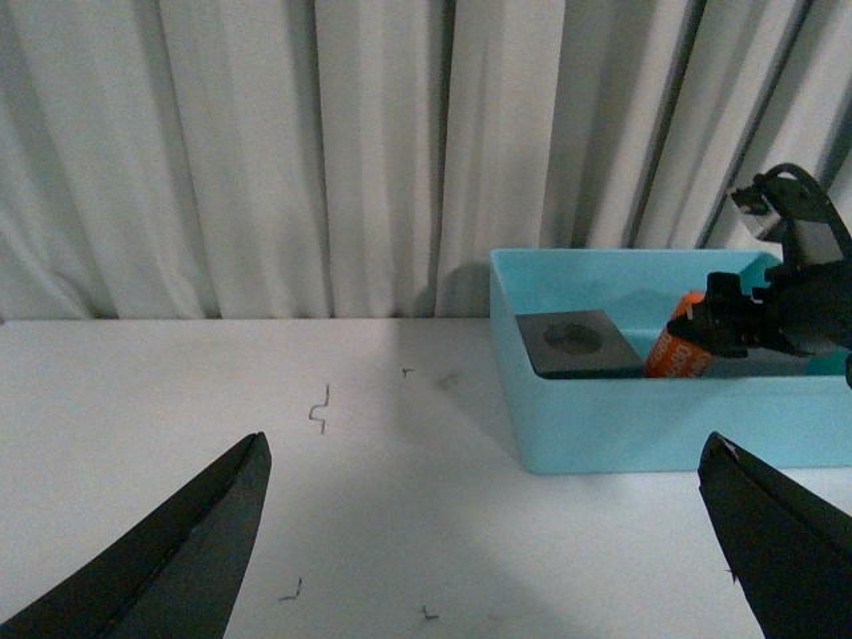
Compared with the fingertips, the blue box near x=639, y=426 sits off to the side by 15.4 cm to the right.
Looking down the gripper's axis, the fingertips are behind the blue box near x=639, y=426 by 23.4 cm.
